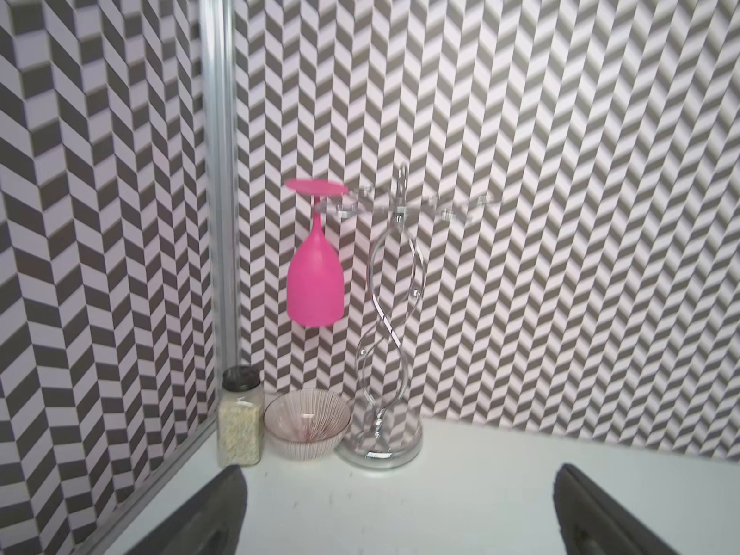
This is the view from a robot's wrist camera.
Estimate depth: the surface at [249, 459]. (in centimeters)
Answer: Approximately 40.3 cm
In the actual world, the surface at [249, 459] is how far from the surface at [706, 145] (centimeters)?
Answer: Approximately 72.6 cm
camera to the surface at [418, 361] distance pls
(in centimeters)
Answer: Approximately 53.5 cm
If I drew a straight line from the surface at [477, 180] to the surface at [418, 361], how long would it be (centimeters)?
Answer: Approximately 29.3 cm
